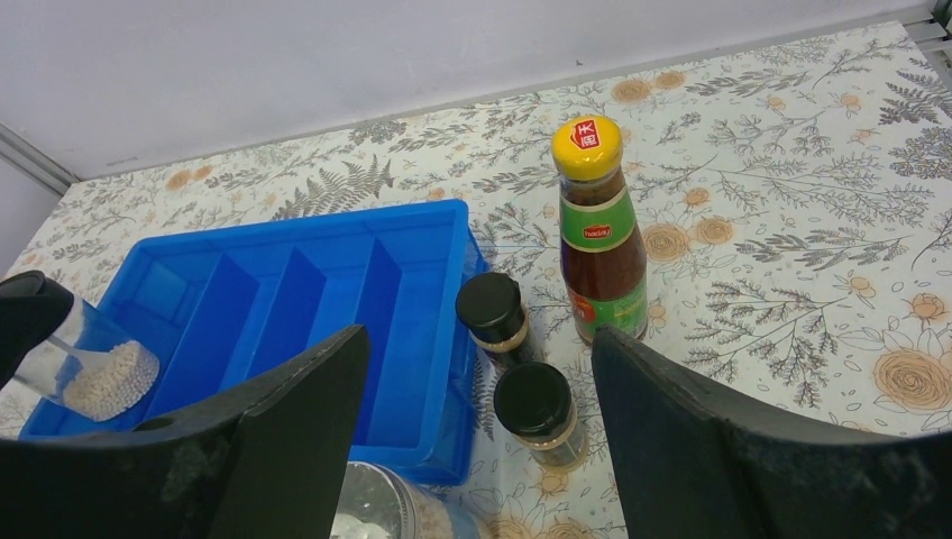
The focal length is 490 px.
Question: How far away is the yellow cap from the hand's fingertips in m? Return JSON.
Answer: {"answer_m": 0.122}

Question: Looking at the gripper, is the blue tray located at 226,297 off to its left or its right? Return JSON.
Answer: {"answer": "left"}

Question: how far do the fingers have to go forward to get to the tiny black-capped bottle located at 491,311
(in m) Return JSON.
Answer: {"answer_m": 0.087}

Question: Along the tool's pointing axis, how far past the tip is the blue tray in m? Return JSON.
Answer: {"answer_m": 0.197}

Question: Give the horizontal offset in the image from the fingertips to the tiny black-capped bottle located at 491,311. (in m) Return JSON. Count right as positive.
Answer: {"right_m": 0.007}

